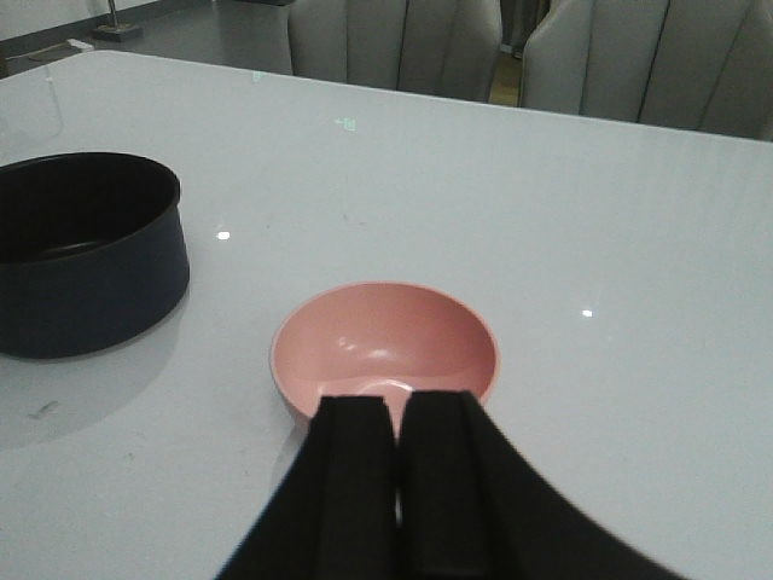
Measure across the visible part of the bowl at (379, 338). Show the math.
Actual span ≈ 13.3 cm
Edges: (272, 349), (497, 364)
Span in pixels = √((497 - 272)² + (364 - 349)²) = 225 px
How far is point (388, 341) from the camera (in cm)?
40.8
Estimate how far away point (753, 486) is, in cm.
34.4
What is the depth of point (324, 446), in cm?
9.4
